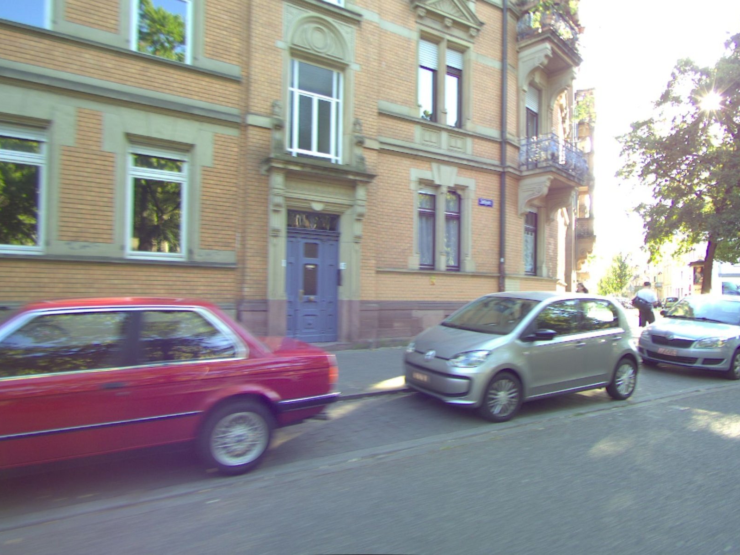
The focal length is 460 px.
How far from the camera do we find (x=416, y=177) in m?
11.4

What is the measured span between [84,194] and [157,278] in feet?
5.86

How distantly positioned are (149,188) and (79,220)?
702 cm

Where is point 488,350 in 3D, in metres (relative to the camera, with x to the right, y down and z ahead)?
(1.38, 0.81, 5.30)

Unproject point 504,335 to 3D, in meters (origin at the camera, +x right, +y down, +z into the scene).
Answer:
(1.63, 0.67, 5.49)

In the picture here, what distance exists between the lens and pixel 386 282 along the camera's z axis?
10909mm

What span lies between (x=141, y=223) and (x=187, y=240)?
662 centimetres

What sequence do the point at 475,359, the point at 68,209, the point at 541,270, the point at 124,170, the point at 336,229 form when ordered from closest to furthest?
the point at 475,359 → the point at 68,209 → the point at 124,170 → the point at 336,229 → the point at 541,270

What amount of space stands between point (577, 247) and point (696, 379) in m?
20.6

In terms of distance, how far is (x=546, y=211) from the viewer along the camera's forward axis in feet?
47.4

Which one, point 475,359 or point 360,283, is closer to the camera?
point 475,359

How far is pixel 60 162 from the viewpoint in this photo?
765 cm

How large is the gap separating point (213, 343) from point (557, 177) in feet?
39.6

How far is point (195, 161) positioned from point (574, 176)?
10728mm

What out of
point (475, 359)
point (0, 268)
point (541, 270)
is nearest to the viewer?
point (475, 359)

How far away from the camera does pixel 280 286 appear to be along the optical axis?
944cm

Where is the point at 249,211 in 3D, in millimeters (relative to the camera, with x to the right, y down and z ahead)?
(-2422, -1269, 9115)

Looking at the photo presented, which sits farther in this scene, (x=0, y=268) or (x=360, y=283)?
(x=360, y=283)

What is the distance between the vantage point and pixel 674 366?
9141 millimetres

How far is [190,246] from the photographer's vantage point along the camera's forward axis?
8626 mm

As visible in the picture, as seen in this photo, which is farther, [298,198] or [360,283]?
[360,283]

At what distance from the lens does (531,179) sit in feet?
42.3

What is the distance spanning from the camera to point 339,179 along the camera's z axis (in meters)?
10.1
